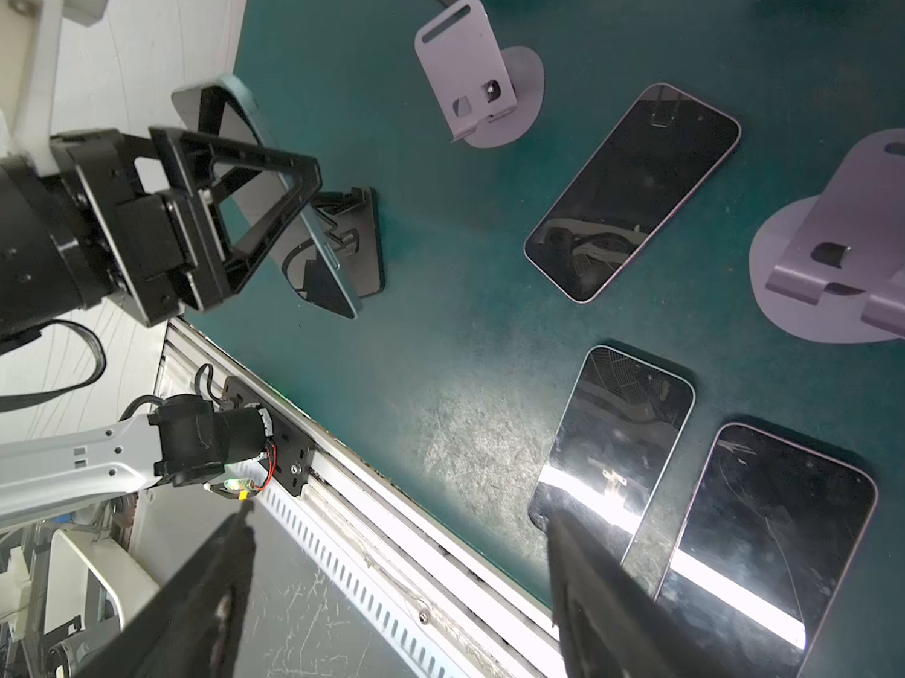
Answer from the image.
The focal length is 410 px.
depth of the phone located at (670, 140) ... 285 mm
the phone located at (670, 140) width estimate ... 70 mm
